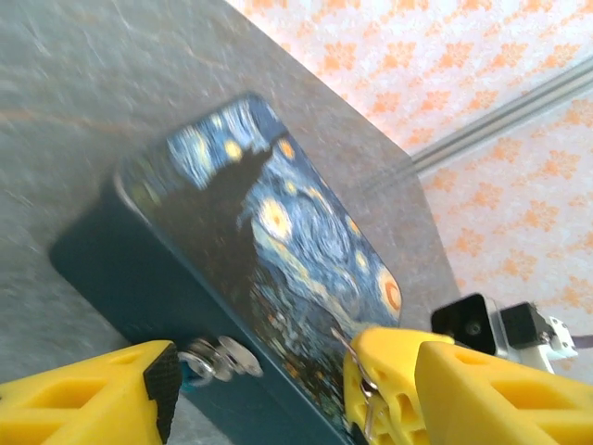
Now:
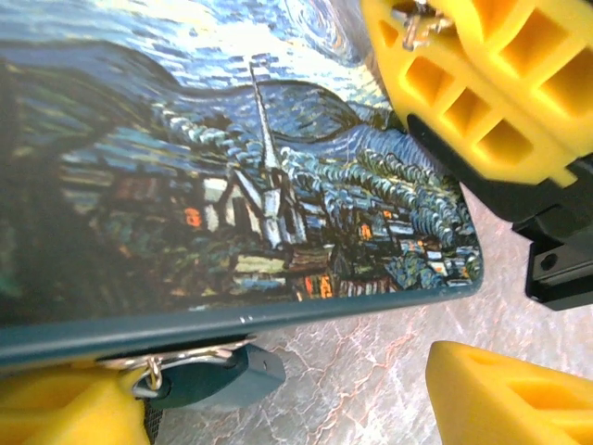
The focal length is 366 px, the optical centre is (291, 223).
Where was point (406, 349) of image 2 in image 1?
out of view
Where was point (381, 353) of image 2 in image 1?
out of view
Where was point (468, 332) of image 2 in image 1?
out of view
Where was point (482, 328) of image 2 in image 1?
out of view
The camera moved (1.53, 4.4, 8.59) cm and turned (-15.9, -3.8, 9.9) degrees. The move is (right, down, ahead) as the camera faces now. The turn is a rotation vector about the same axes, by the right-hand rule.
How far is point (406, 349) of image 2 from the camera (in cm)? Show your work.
Same point in image 1: out of view, so can't triangulate
Estimated depth ≈ 18.6 cm
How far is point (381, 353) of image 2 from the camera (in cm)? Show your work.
Same point in image 1: out of view, so can't triangulate
Estimated depth ≈ 17.3 cm
